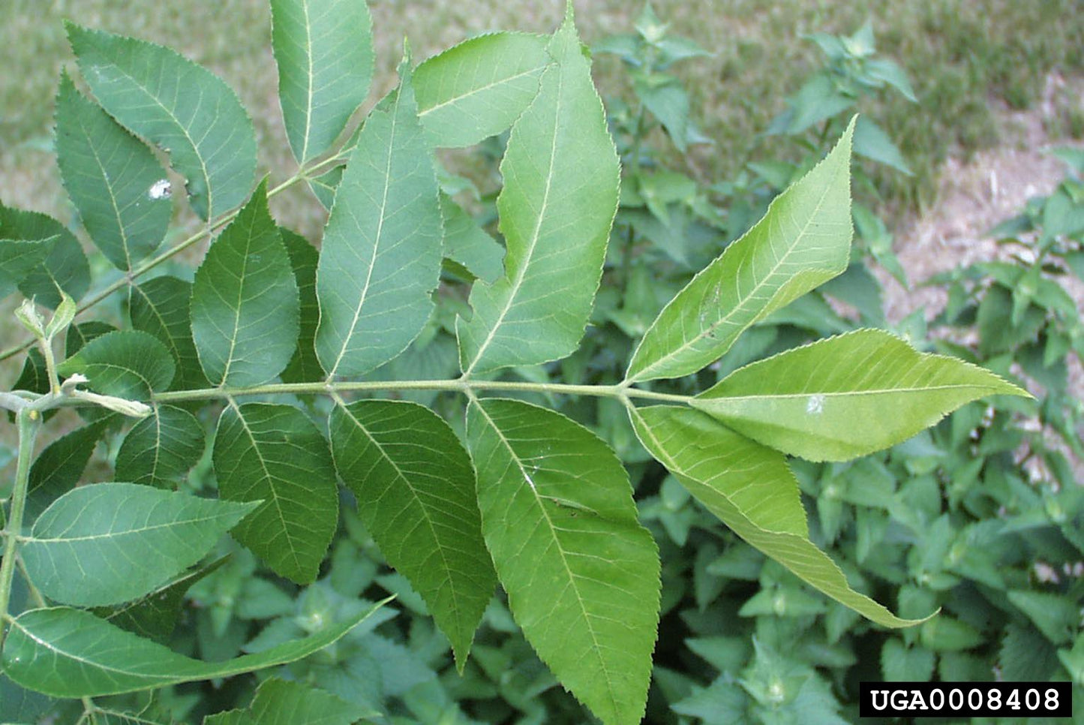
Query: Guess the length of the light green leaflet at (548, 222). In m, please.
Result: 0.099 metres, roughly.
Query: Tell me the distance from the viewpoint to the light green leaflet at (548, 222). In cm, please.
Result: The camera is 41.2 centimetres from the light green leaflet at (548, 222).
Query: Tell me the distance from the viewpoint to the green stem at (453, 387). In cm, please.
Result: It's about 41.6 centimetres away.
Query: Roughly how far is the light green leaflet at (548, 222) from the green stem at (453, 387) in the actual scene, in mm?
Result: Around 54 millimetres.
